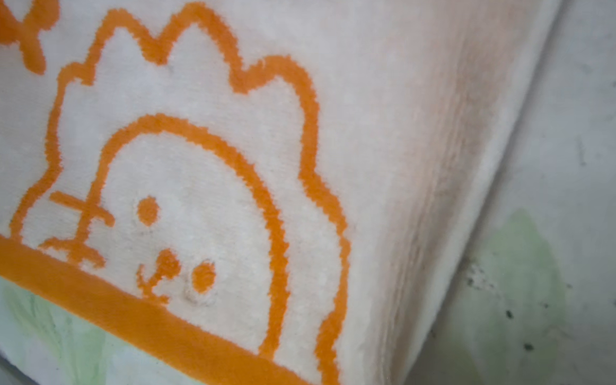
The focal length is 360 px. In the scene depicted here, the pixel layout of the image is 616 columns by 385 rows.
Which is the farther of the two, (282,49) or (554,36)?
(282,49)

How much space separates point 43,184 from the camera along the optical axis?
0.19 m

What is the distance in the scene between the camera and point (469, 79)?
0.08 metres

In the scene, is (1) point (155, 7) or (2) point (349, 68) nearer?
(2) point (349, 68)

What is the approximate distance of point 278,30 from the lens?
10.5 cm

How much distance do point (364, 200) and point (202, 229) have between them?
63 mm

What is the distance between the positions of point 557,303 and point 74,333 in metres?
0.23

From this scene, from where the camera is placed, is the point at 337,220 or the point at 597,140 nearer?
the point at 597,140

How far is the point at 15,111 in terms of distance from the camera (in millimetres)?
199

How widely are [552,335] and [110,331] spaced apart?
0.573 ft

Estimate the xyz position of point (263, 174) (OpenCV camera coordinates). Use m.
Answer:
(-0.012, -0.005, 0.113)

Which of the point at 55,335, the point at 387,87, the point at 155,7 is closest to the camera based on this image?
the point at 387,87

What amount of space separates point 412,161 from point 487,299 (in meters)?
0.04

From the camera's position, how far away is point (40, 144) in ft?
0.62

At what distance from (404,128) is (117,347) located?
0.17m

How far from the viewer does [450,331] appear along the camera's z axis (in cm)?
8.7

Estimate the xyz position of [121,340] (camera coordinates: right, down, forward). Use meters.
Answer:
(-0.083, 0.065, 0.180)

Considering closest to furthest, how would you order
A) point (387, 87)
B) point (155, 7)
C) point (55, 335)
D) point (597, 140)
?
point (597, 140) < point (387, 87) < point (155, 7) < point (55, 335)

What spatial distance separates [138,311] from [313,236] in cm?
9.2

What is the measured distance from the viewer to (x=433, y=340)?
90 millimetres

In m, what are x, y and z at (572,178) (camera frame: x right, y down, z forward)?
(0.057, -0.003, 0.068)

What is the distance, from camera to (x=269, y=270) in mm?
116

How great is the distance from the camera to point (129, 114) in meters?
0.15
